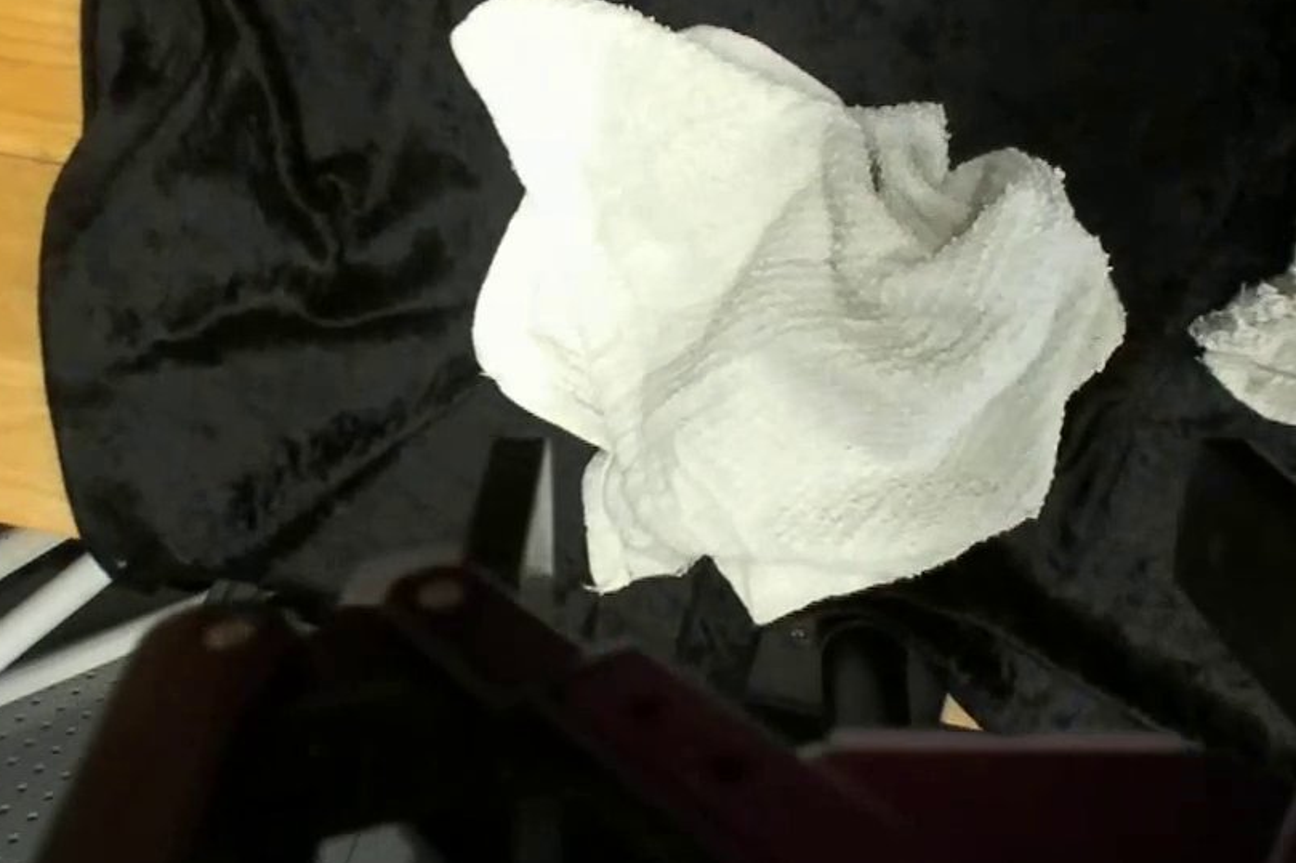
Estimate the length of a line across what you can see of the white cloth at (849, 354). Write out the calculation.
Physical span ≈ 18.2 cm
Opposite edges: (491, 268), (1063, 406)
Span in the image = √((1063 - 491)² + (406 - 268)²) = 588 px
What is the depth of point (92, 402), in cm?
43.1
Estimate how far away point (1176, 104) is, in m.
0.36
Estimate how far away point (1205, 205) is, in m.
0.36
